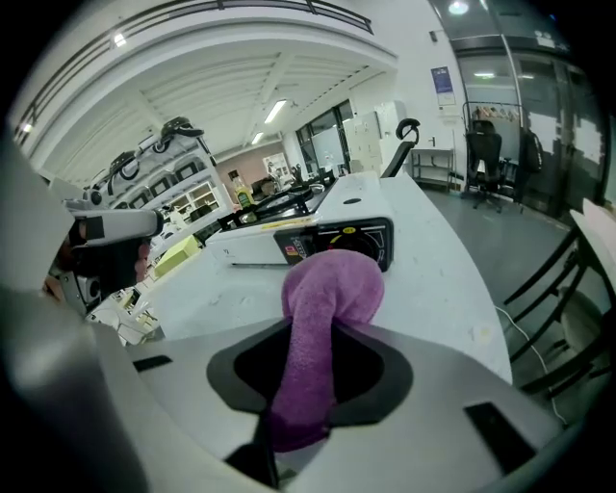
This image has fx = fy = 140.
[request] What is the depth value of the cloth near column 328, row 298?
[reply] 3.6 inches
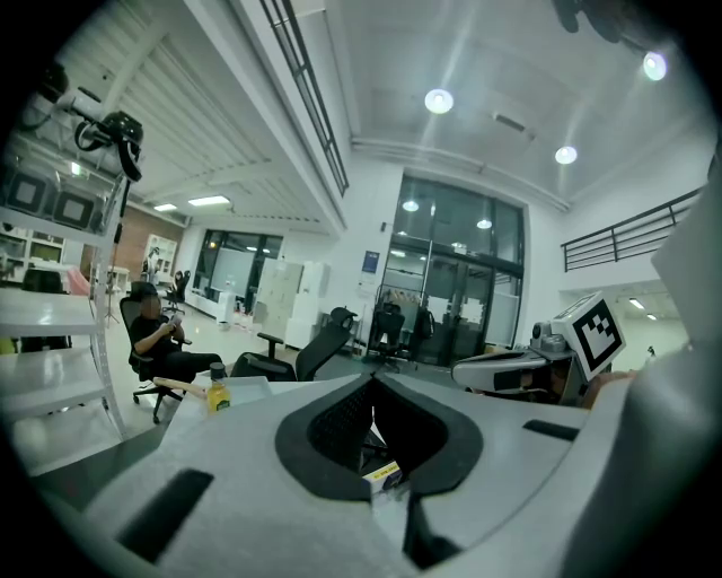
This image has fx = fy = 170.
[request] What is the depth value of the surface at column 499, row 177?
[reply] 124.2 inches
